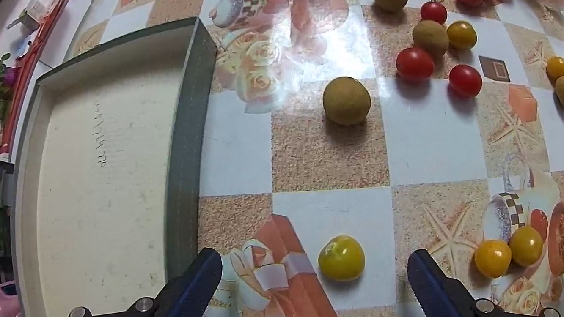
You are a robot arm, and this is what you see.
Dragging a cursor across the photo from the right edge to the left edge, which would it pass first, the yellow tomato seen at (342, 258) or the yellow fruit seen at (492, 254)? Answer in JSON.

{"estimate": "the yellow fruit"}

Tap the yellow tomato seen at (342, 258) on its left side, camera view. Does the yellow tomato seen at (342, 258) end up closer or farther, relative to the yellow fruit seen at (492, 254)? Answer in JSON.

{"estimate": "closer"}

